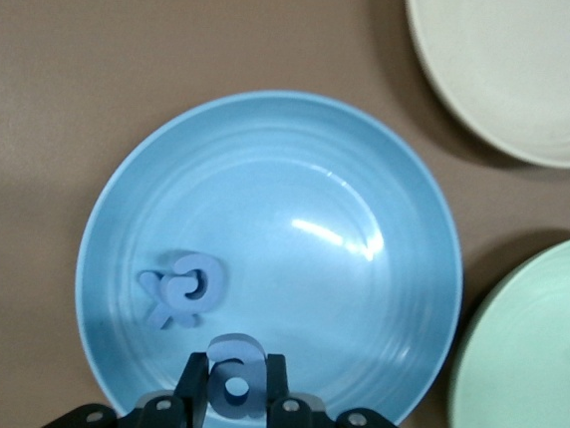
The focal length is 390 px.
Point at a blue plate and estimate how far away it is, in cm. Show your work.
Position in the image: (323, 217)
Opposite edges: (81, 248), (460, 261)
Span in the image = √((460 - 81)² + (261 - 248)²) = 379 px
True span ≈ 19.6 cm
Distance = focal length · true span / span in the image = 390 · 19.6 / 379 = 20.2 cm
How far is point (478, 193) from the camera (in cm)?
23.7
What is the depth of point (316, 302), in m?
0.223
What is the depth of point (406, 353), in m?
0.222
